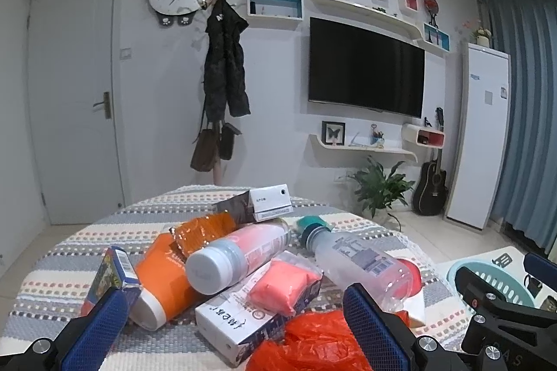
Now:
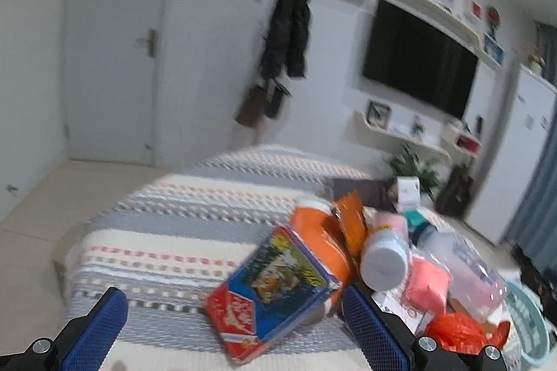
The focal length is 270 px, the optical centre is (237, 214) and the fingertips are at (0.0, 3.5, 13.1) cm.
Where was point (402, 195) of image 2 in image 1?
[260, 205]
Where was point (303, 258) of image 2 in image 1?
[114, 268]
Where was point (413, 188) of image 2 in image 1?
[276, 195]
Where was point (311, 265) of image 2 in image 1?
[117, 272]
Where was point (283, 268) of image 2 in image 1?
[106, 278]
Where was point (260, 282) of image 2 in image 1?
[99, 290]
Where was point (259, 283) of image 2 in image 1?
[98, 291]
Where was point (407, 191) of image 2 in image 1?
[267, 200]
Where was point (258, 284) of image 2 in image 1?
[98, 292]
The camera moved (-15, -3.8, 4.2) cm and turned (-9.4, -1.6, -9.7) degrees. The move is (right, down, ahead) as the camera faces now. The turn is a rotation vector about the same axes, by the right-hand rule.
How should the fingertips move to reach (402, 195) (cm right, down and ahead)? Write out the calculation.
Match in image 1: (260, 205)
Lens distortion: too large to triangulate
Depth by eye ≈ 26.5 cm
Right of the camera ≈ 18.8 cm
Down from the camera ≈ -2.1 cm
From the fingertips = (right, down, depth) - fingertips = (18.8, -2.1, 26.5) - (0.0, 3.5, 13.1) = (18.8, -5.6, 13.4) cm
Would closing now pinch that exact spot? no
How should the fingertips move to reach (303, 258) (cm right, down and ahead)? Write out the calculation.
Match in image 1: (114, 268)
Lens distortion: too large to triangulate
Depth by eye ≈ 16.7 cm
Right of the camera = (x - centre x) * depth / focal length = (303 - 237) * 16.7 / 270 = 4.1 cm
Down from the camera = (y - centre y) * depth / focal length = (258 - 214) * 16.7 / 270 = 2.7 cm
From the fingertips = (right, down, depth) - fingertips = (4.1, 2.7, 16.7) - (0.0, 3.5, 13.1) = (4.1, -0.8, 3.6) cm
Would closing now pinch that exact spot? no
